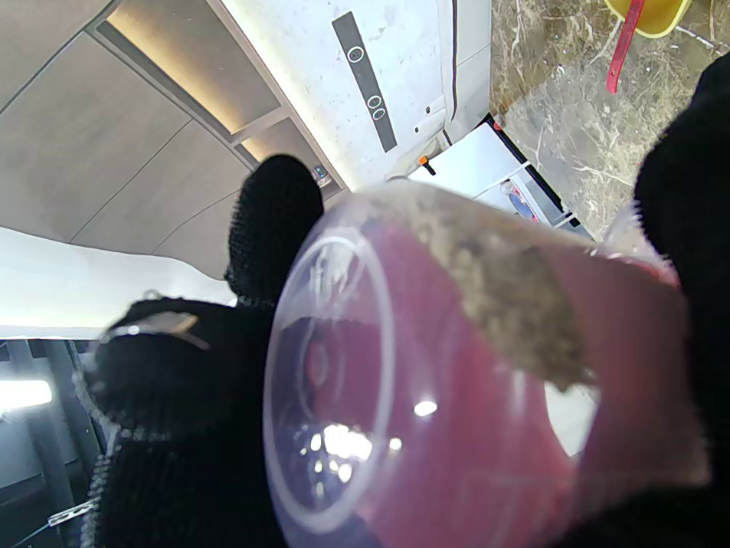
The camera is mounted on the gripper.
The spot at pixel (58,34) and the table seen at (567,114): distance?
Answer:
0.860 m
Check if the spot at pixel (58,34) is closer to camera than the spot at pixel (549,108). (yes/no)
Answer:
yes
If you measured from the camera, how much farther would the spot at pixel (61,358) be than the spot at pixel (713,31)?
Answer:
2.606 m
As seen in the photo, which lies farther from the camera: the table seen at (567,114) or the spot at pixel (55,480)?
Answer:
the spot at pixel (55,480)
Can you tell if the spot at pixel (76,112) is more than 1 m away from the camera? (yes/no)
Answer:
no
